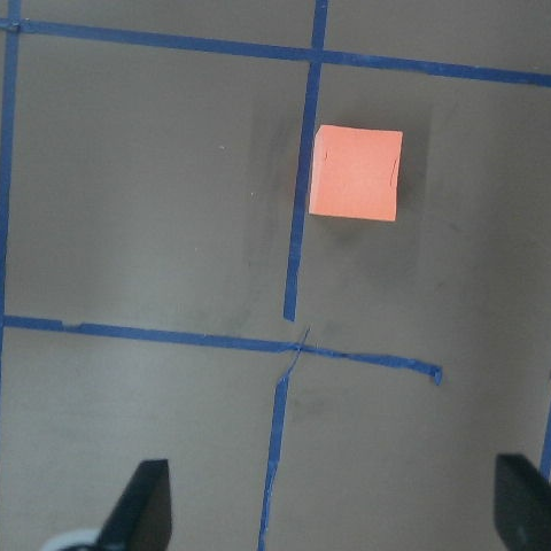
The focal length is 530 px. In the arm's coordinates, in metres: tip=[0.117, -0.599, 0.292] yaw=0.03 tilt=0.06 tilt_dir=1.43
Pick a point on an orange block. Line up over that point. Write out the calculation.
Orange block: pixel (354, 160)
Where the gripper would land: (301, 325)
Gap right in the picture ≈ 0.039 m
Gap up in the picture ≈ 0.127 m
Picture right, in the arm's axes = (cos(yaw), sin(yaw)) = (cos(0.03), sin(0.03)) = (1.000, 0.030)
Picture up, in the arm's axes = (-sin(yaw), cos(yaw)) = (-0.030, 1.000)
Move = gap right × picture right + gap up × picture up = 0.039 × (1.000, 0.030) + 0.127 × (-0.030, 1.000) = (0.035, 0.128) m
New position = tip + move = (0.117, -0.599) + (0.035, 0.128) = (0.152, -0.471) m
Distance to move = √(0.035² + 0.128²) = 0.133 m
Lined up before moving (within 0.02 m)? 0.133 ≥ 0.02, so no
